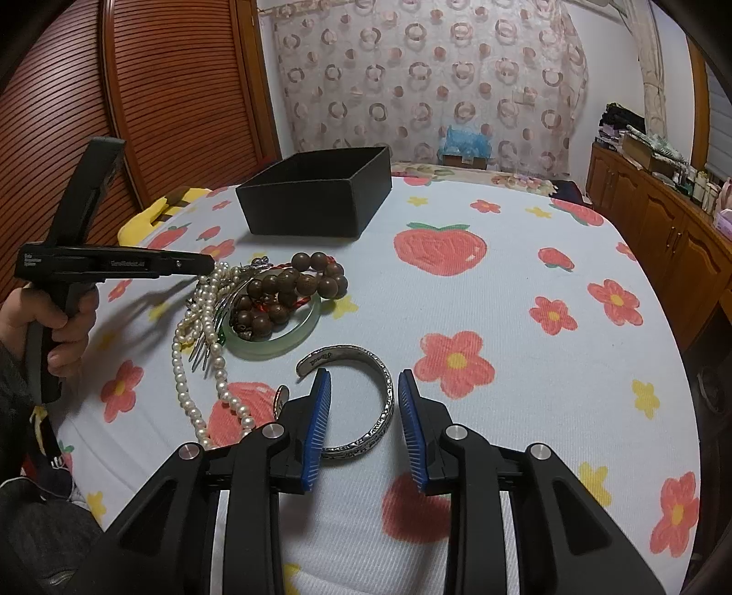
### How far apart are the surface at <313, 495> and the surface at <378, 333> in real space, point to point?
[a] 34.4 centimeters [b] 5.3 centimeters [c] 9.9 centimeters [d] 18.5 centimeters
c

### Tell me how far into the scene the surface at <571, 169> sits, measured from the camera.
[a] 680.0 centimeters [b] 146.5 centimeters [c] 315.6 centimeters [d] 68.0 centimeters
b

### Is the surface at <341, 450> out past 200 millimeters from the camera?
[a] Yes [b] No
b

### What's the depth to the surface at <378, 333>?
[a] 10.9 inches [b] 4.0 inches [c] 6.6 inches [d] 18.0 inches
c

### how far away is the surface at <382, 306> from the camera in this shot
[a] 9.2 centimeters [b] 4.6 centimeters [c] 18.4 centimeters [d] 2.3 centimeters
c

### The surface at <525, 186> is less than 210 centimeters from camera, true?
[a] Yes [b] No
a

